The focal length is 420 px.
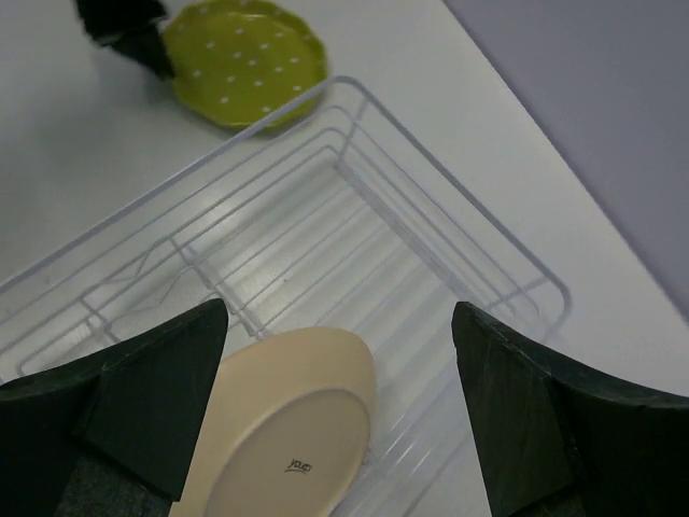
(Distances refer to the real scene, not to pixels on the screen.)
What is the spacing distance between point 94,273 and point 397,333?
308mm

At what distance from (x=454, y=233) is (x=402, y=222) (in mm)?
65

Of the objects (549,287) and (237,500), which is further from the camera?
(549,287)

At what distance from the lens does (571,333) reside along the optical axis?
484mm

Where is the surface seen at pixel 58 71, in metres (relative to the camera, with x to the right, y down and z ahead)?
(-0.335, -0.210, 0.476)

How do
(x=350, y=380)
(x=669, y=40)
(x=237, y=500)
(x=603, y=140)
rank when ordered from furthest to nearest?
1. (x=603, y=140)
2. (x=669, y=40)
3. (x=350, y=380)
4. (x=237, y=500)

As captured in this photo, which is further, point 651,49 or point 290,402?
point 651,49

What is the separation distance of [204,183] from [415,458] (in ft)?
1.172

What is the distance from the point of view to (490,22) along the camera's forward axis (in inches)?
22.61

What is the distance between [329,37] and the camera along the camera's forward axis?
0.567m

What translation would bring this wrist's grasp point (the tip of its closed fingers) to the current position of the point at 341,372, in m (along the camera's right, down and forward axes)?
(-0.003, 0.063, 0.147)

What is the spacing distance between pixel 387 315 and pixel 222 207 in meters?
0.211

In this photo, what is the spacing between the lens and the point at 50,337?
0.383 m

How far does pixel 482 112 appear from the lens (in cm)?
57.2

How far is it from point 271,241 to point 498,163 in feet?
1.018

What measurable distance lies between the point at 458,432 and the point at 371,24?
53.4 centimetres

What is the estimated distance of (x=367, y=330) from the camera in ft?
1.446

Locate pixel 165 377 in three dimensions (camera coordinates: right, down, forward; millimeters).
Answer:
(-45, 29, 101)

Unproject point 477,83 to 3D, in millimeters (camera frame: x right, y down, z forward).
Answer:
(173, -241, 588)

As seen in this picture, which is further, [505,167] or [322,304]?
[505,167]

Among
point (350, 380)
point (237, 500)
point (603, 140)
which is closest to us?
point (237, 500)

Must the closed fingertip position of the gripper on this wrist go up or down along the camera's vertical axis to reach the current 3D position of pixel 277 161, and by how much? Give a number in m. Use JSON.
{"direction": "up", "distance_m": 0.127}

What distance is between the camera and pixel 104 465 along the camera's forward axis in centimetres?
7.8

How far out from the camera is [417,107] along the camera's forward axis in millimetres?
554

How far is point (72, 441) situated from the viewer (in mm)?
69

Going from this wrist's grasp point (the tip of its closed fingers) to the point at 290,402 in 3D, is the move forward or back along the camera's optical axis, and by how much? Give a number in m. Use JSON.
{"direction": "forward", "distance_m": 0.114}

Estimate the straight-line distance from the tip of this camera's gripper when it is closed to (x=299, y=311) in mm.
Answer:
291
